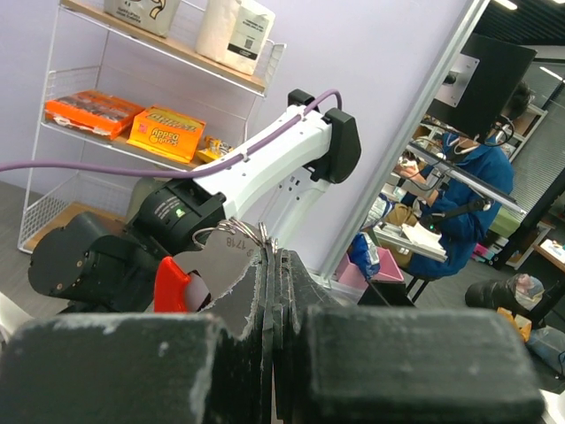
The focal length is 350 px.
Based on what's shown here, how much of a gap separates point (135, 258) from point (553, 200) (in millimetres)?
5060

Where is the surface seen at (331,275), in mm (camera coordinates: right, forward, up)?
(136, 965, -177)

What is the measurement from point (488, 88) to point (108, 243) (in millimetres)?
861

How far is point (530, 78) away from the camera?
4.905m

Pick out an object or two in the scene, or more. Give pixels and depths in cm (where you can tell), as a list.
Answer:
- keyring [236,232]
- red tag [172,286]: 18.4 cm
- silver key [218,258]: 17.0 cm

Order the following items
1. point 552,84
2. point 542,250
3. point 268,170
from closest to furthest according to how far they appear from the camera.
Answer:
point 268,170 < point 542,250 < point 552,84

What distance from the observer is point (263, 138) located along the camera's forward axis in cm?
40.4

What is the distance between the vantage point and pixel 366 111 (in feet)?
2.549

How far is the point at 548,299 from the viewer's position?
111.03 inches

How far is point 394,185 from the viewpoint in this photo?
972 millimetres

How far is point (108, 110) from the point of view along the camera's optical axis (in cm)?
57.6

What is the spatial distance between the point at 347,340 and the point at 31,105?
0.888 m

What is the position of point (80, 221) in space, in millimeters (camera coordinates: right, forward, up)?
(-164, 280, -8)

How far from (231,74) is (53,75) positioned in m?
0.263

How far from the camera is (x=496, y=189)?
0.873 meters

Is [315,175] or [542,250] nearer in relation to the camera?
[315,175]

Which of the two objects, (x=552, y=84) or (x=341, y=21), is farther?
(x=552, y=84)

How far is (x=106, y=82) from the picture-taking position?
690 millimetres
